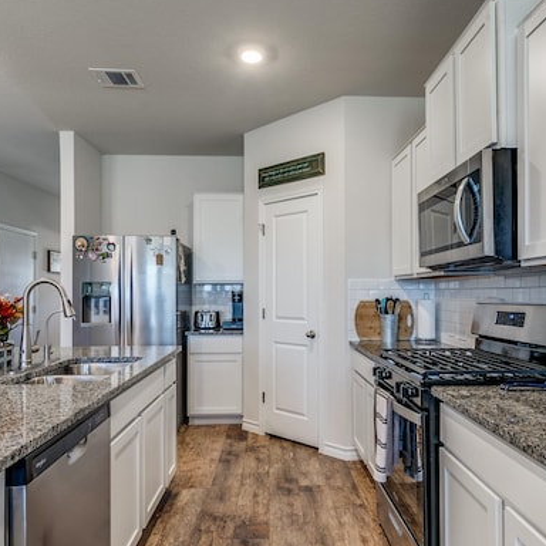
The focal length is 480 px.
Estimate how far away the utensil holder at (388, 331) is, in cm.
316.4
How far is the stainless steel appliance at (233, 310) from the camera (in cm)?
476.2
